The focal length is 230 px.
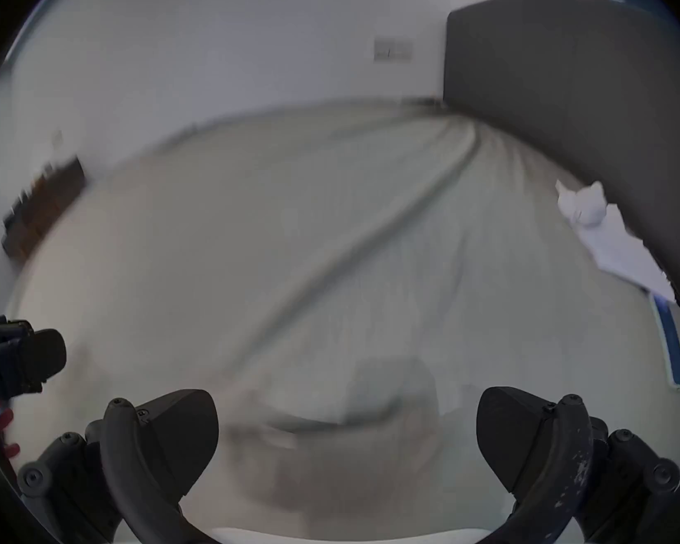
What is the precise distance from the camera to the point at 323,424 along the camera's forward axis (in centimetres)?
11.5

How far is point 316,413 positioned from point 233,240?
0.19 meters

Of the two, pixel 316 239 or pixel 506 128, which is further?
pixel 506 128

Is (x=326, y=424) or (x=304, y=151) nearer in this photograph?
(x=326, y=424)

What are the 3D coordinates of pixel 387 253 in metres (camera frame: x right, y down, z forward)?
(0.040, -0.016, 0.196)

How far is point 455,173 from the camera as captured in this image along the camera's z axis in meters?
0.29

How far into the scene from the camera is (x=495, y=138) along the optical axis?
1.382 feet

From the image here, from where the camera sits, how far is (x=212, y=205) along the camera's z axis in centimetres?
30.0

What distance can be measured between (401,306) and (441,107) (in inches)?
35.72

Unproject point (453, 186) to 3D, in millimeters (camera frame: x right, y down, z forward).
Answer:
(145, -111, 266)

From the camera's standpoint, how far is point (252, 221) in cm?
25.4

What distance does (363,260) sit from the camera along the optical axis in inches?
7.57

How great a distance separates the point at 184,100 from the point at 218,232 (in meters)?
1.18

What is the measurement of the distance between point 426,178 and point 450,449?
295 mm

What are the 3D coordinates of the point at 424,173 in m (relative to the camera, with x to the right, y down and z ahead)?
(0.115, -0.137, 0.293)

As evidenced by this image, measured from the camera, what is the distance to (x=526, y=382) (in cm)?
11.0

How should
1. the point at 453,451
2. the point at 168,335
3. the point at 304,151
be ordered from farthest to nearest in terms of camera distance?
the point at 304,151 > the point at 168,335 > the point at 453,451

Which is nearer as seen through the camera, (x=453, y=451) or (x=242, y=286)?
(x=453, y=451)

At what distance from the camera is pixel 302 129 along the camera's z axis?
1.670ft

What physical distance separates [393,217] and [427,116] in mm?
555

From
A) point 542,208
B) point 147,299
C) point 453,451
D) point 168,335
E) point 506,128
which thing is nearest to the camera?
point 453,451

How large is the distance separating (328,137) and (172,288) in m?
0.40

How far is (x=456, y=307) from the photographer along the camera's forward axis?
0.15 m
